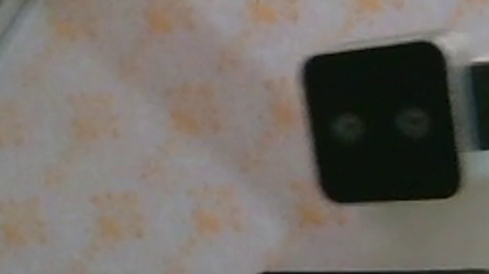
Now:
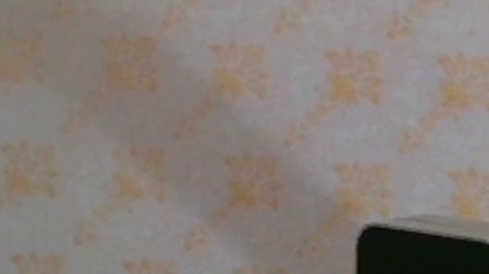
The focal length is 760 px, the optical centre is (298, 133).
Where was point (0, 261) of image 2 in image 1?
out of view
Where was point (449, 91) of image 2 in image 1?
out of view
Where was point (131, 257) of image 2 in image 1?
out of view
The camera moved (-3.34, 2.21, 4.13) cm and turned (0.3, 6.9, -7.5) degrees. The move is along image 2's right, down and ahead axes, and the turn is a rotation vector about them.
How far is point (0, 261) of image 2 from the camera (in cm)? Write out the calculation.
Same point in image 1: out of view, so can't triangulate
Depth by eye ≈ 63.9 cm
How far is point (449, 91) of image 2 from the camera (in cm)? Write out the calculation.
Same point in image 1: out of view, so can't triangulate
Depth by eye ≈ 62.8 cm
